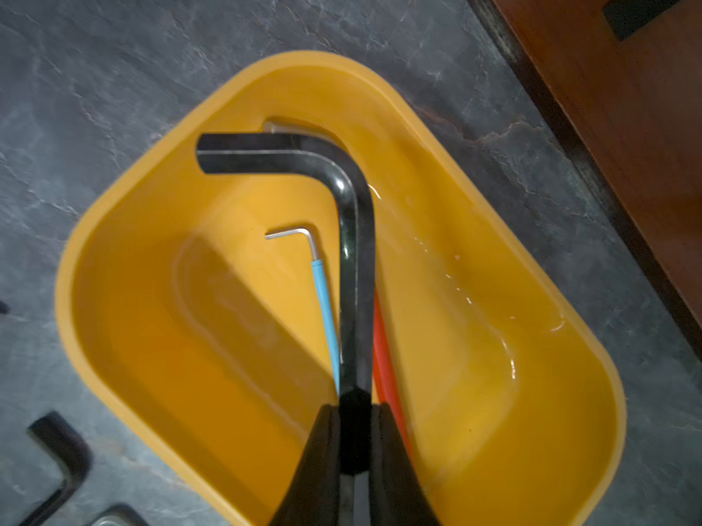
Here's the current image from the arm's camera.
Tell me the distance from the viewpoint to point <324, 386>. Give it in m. about 0.186 m
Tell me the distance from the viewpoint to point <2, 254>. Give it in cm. about 15.9 cm
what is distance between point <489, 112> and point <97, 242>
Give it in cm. about 22.7 cm
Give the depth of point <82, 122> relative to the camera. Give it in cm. about 16.3 cm
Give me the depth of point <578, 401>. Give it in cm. about 16.2 cm
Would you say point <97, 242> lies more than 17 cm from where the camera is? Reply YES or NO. NO
